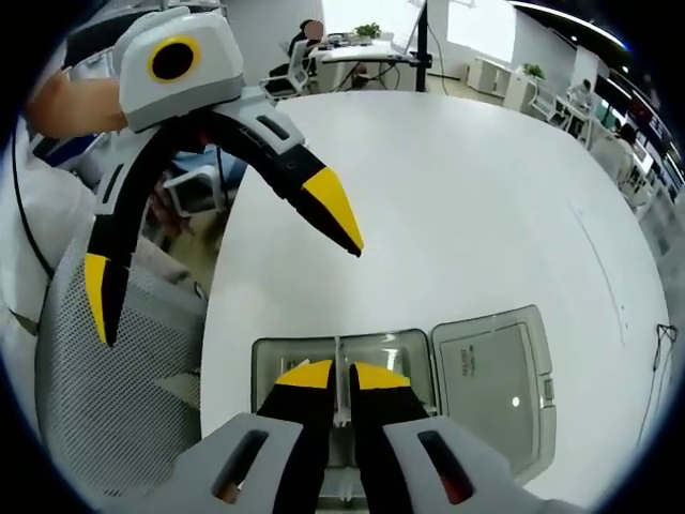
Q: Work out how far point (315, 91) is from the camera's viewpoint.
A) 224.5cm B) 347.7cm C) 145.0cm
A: A
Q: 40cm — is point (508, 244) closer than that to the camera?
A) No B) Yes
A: B
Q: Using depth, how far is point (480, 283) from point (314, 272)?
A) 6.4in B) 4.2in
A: A
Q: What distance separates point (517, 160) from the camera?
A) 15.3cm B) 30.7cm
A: B
